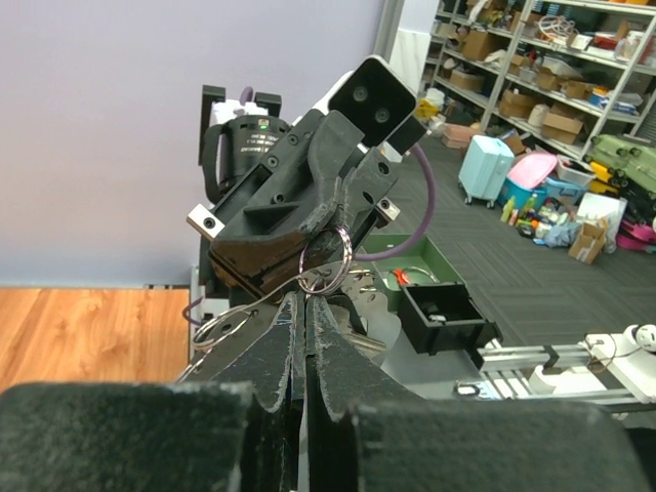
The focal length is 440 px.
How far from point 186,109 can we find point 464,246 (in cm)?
265.4

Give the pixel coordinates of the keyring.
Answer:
(324, 262)

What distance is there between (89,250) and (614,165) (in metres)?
4.217

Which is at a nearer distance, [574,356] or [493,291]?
[574,356]

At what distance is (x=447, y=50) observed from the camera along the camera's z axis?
20.100 ft

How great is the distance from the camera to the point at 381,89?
261 mm

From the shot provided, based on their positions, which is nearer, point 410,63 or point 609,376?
point 609,376

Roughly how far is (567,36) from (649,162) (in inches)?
64.47

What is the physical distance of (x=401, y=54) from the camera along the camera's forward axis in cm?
380.7

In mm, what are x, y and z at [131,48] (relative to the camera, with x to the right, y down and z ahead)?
(-303, -304, 669)

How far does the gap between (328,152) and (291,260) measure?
74 mm

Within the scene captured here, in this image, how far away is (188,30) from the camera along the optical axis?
677 millimetres

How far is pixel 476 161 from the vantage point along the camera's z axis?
375.5 centimetres

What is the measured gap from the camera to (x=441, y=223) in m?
3.341

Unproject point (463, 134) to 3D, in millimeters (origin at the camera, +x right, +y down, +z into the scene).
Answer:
(1474, -1212, 4903)

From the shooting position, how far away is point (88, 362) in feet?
2.153

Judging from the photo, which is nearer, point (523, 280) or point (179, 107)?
point (179, 107)

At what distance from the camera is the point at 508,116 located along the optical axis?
4768mm
